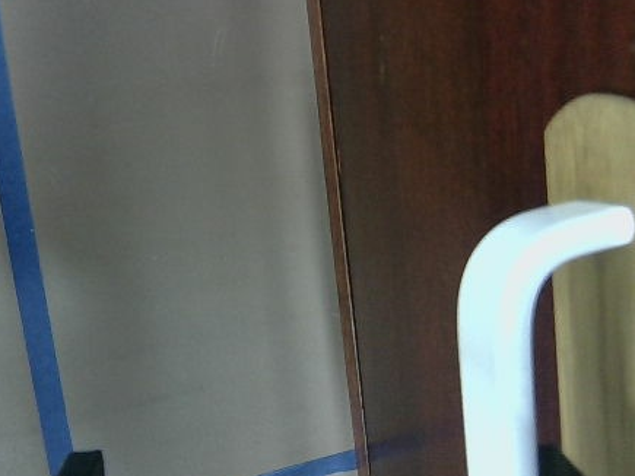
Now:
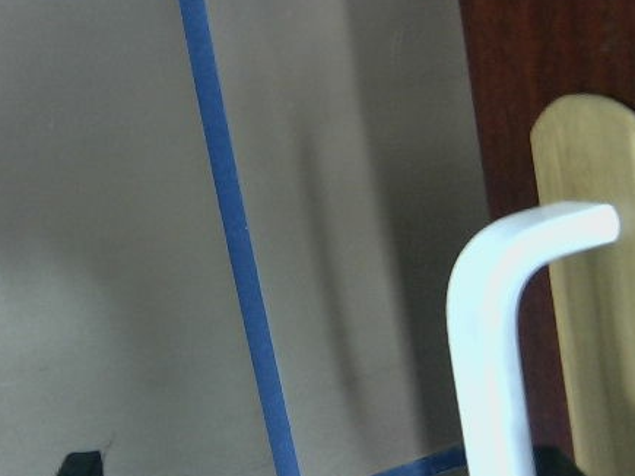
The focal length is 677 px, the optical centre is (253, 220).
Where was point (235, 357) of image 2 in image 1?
[13, 369]
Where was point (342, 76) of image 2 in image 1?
[153, 72]
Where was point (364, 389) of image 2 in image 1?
[161, 409]
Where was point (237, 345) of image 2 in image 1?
[15, 357]
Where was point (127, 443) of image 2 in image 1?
out of view
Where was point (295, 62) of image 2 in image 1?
[99, 52]
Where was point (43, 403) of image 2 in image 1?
out of view
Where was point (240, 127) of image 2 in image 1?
[30, 119]
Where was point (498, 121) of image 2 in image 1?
moved
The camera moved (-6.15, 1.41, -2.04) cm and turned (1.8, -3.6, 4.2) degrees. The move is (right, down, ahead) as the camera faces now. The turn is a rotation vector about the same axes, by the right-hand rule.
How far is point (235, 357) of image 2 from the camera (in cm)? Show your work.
In image 1: (13, 369)
Lens distortion: small
With the camera's turn undone = (13, 369) rotated by (-1.8, 3.6, -4.2) degrees = (70, 404)
Shift in x = 70 - 235 = -165 px
Pixels from centre = 70 - 253 = -183 px
Depth = (focal length * move right - pixels from centre * move ahead) / shift = (677 * (-6.15) - (-183) * (-2.04)) / (-165) = (-4163.55 - 373.32) / (-165) = -4536.87 / (-165) = 27.5 cm
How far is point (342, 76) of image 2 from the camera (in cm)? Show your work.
In image 1: (153, 72)
Lens distortion: small
With the camera's turn undone = (153, 72) rotated by (-1.8, 3.6, -4.2) degrees = (187, 101)
Shift in x = 187 - 342 = -155 px
Pixels from centre = 187 - 253 = -66 px
Depth = (focal length * move right - pixels from centre * move ahead) / shift = (677 * (-6.15) - (-66) * (-2.04)) / (-155) = (-4163.55 - 134.64) / (-155) = -4298.19 / (-155) = 27.7 cm
